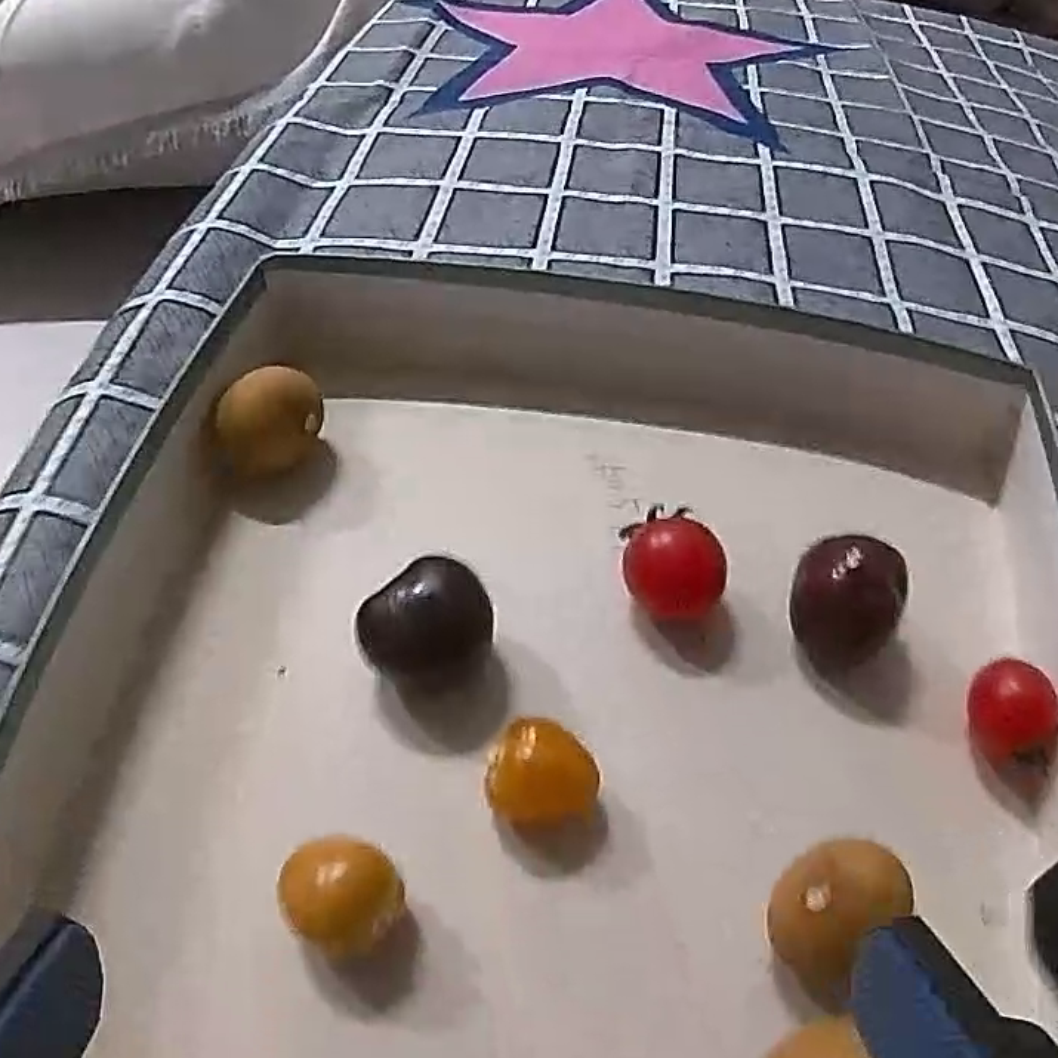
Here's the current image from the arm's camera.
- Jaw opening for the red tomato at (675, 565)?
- Looks like 0.022 meters.
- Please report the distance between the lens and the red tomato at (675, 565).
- Depth: 0.184 meters.
